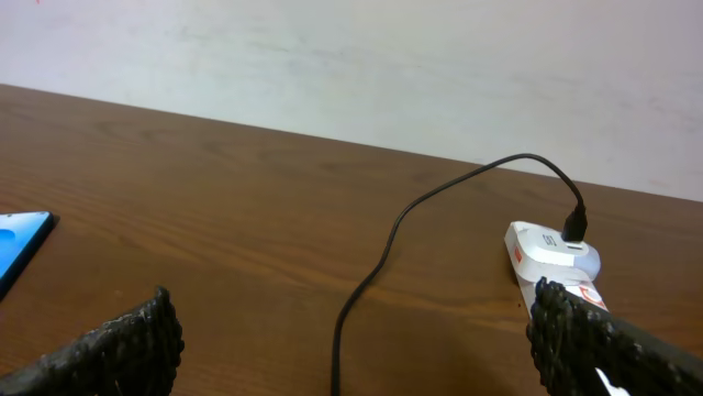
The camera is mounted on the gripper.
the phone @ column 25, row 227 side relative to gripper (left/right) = Left.
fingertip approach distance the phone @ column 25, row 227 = 22.7 cm.
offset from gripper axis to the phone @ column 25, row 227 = 31.7 cm to the left / 10.0 cm down.
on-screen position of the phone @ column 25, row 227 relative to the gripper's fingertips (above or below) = Above.
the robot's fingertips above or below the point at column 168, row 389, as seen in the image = Above.
